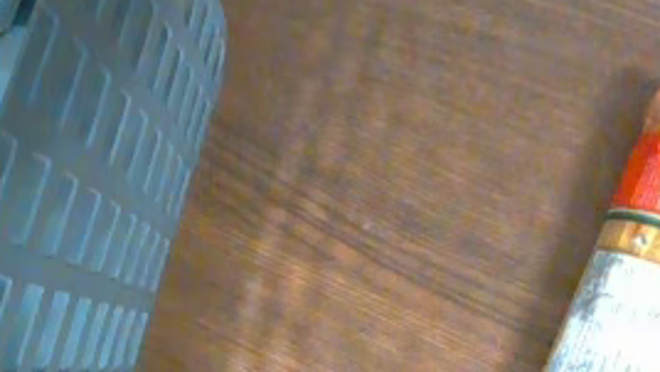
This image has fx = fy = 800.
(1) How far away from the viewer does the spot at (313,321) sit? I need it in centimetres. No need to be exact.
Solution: About 42 centimetres.
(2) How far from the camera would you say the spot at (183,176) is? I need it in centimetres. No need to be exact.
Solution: About 40 centimetres.
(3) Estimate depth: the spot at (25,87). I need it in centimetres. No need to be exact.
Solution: About 18 centimetres.
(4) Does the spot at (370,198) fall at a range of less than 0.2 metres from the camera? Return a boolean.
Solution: False
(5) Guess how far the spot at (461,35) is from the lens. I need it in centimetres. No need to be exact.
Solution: About 44 centimetres.
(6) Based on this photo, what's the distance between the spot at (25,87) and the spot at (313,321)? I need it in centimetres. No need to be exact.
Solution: About 26 centimetres.
